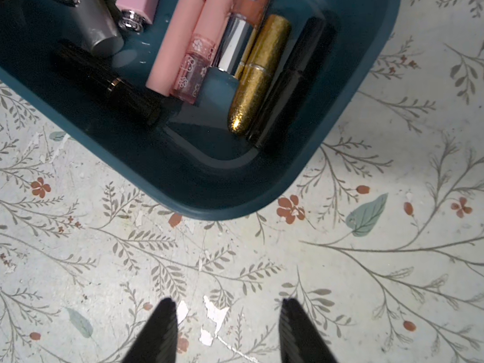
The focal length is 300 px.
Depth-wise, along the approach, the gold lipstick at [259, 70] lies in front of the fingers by 12.5 cm.
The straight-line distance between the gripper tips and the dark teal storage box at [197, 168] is 11.8 cm.
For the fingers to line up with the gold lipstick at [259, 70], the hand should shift 1.4 cm to the right.
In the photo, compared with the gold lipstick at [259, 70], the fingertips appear lower.
